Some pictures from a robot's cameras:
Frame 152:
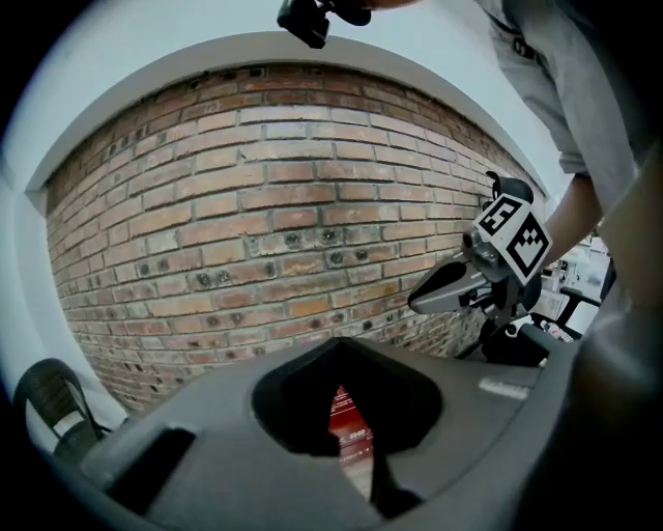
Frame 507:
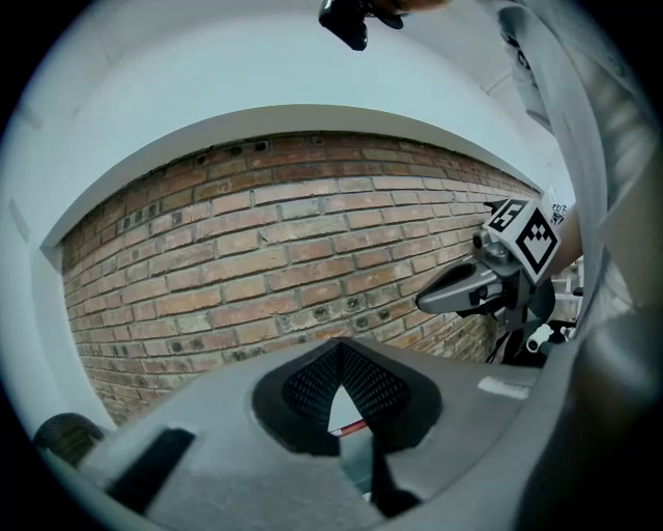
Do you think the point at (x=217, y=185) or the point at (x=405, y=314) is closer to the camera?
point at (x=217, y=185)
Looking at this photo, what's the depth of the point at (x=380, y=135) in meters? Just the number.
0.460
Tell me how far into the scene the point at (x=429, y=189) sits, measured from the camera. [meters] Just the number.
0.527
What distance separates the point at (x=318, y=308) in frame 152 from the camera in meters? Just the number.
0.433
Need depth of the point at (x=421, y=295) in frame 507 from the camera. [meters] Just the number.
0.194
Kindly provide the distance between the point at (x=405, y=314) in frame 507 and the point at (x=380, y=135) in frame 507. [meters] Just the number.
0.633
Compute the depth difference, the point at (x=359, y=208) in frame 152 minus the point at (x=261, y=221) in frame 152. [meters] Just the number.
0.062
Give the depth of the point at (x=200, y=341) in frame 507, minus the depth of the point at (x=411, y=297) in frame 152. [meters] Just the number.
0.116
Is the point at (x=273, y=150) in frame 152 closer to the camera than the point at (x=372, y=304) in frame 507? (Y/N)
Y
